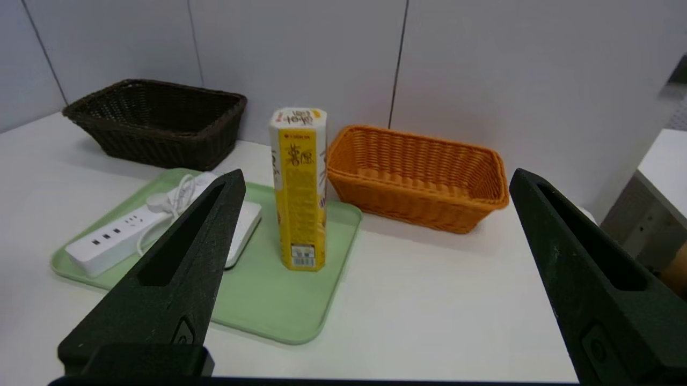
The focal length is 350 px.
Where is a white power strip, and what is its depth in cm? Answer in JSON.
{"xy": [106, 245], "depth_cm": 45.2}
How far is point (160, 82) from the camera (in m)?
0.739
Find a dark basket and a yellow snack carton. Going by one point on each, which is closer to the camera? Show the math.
Dark basket: pixel (177, 118), depth ~ 76.6 cm
Yellow snack carton: pixel (297, 124), depth ~ 35.6 cm
Depths: 35.6 < 76.6
Answer: yellow snack carton
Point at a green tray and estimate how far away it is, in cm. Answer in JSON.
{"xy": [272, 302], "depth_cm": 43.6}
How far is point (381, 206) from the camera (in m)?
0.570
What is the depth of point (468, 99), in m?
0.612
